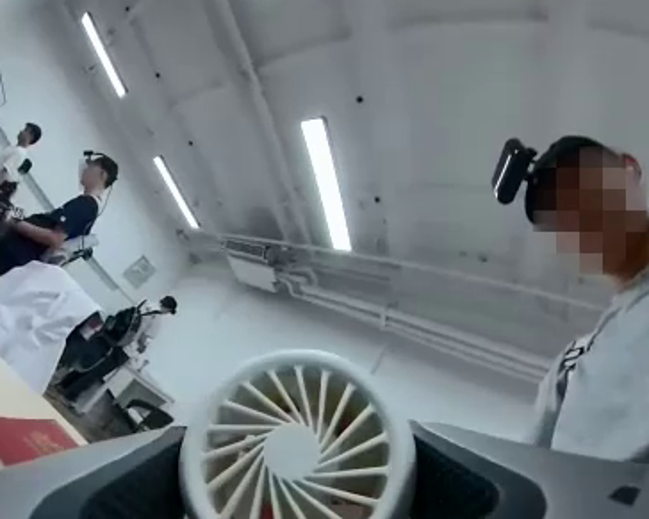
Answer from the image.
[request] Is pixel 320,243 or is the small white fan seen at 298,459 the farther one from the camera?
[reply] pixel 320,243
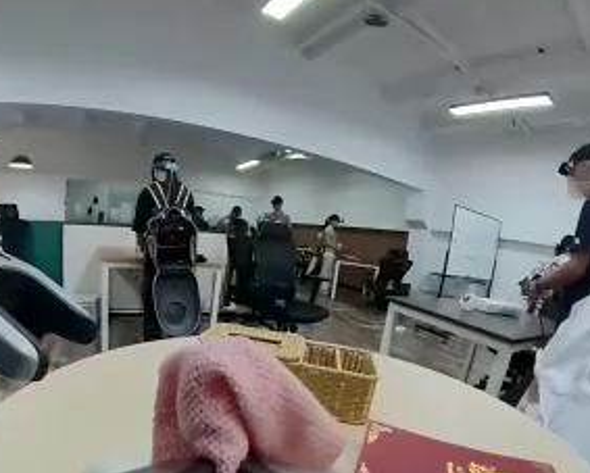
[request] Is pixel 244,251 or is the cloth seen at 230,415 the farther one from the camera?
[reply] pixel 244,251
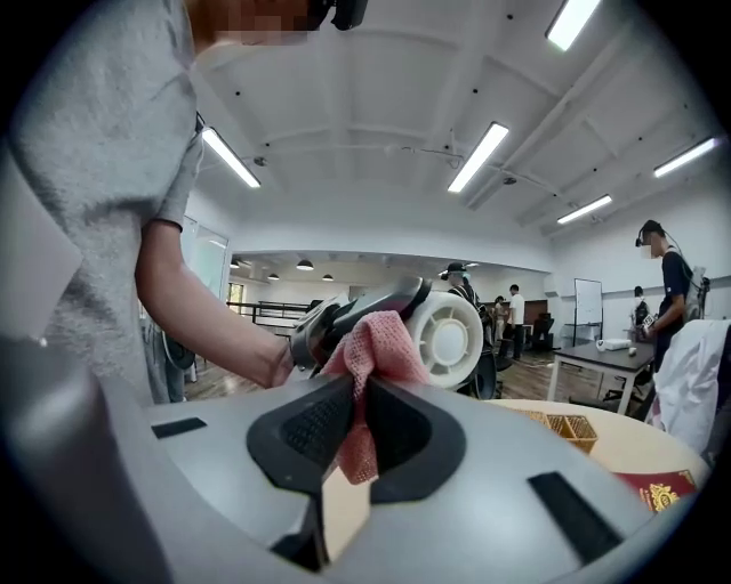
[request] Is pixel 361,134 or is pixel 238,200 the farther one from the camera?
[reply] pixel 238,200
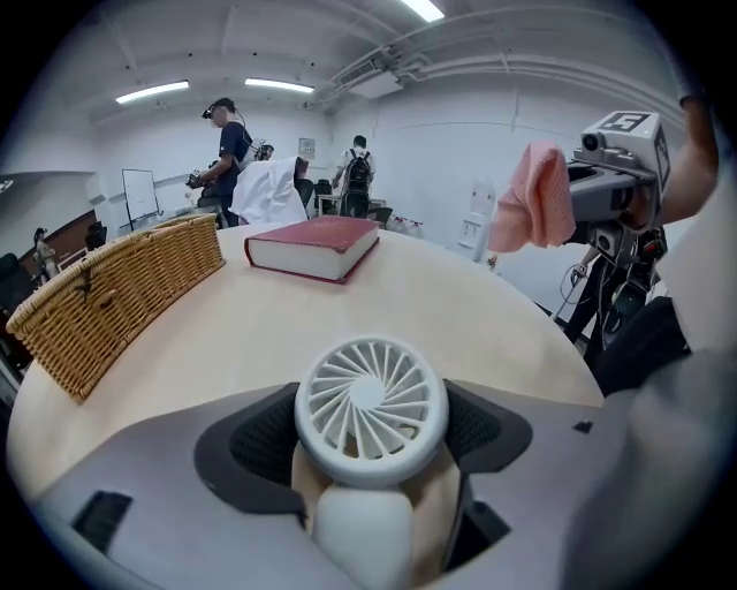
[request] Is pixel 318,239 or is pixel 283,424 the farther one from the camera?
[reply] pixel 318,239
